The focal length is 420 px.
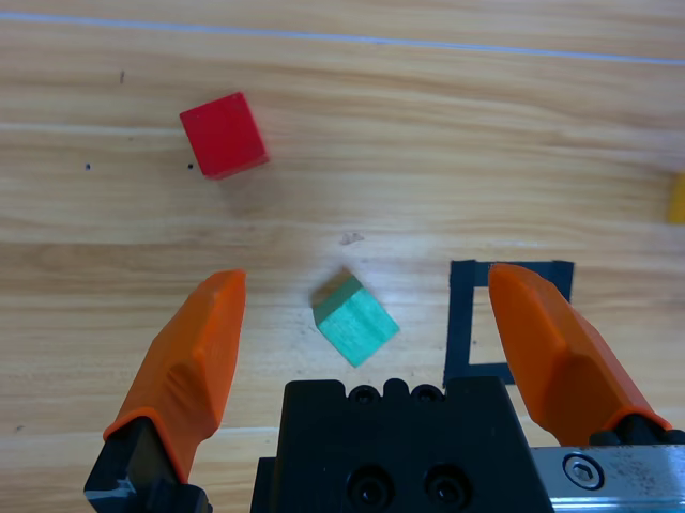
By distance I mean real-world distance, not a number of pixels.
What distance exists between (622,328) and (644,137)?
0.154m

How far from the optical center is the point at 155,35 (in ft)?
0.894

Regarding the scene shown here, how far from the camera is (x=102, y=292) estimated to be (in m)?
0.292

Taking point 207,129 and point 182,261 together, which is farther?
point 182,261

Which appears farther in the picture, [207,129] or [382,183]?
[382,183]

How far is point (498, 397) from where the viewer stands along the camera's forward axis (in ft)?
0.250

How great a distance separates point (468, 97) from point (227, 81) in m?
0.169

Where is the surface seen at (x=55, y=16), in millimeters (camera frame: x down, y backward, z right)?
(-155, -264, -182)

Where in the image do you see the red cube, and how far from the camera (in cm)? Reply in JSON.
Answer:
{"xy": [223, 133], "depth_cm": 24.8}

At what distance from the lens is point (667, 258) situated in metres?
0.340

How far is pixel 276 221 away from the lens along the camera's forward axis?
0.981 ft

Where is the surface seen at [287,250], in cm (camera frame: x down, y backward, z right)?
(-0.7, -30.3, -3.9)

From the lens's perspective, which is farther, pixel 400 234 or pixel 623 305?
pixel 623 305

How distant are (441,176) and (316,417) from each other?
0.859 feet

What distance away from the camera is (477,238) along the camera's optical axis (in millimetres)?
319

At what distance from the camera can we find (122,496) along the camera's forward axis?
0.231ft

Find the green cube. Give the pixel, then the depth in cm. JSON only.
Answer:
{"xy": [353, 319], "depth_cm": 27.4}

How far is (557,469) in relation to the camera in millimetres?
69

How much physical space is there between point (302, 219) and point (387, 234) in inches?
2.50
